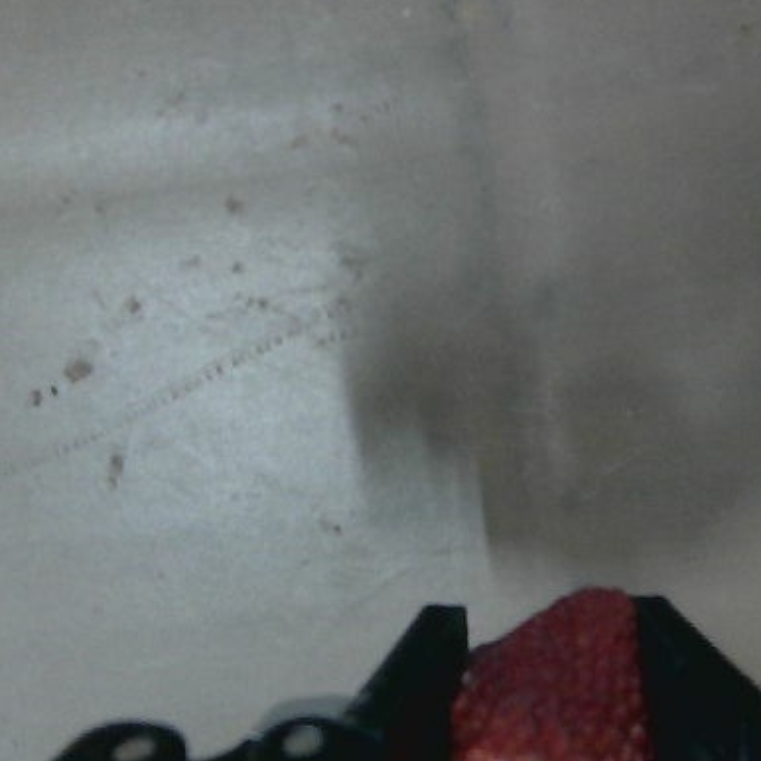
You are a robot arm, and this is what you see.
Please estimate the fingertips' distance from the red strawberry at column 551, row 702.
Roughly 4.2 cm
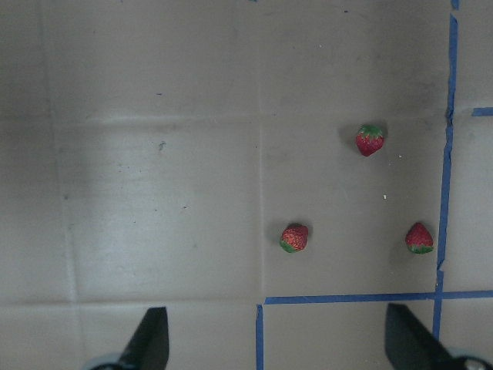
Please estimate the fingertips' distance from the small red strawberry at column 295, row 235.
Roughly 25.7 cm
